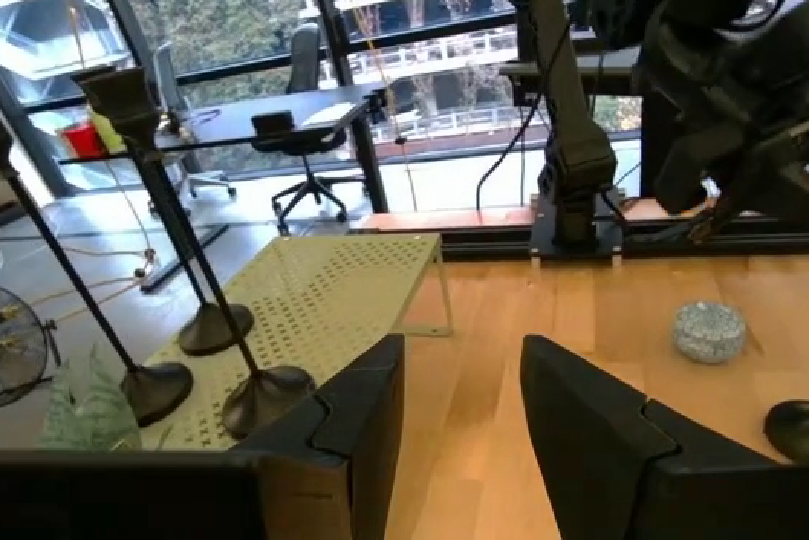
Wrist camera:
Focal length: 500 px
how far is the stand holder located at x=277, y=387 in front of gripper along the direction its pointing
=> Estimated 20.5 cm.
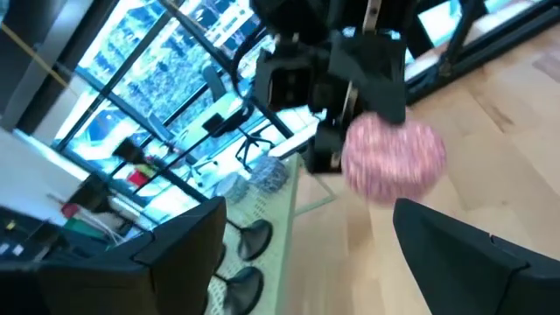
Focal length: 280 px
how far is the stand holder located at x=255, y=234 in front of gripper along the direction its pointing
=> Estimated 26.5 cm.
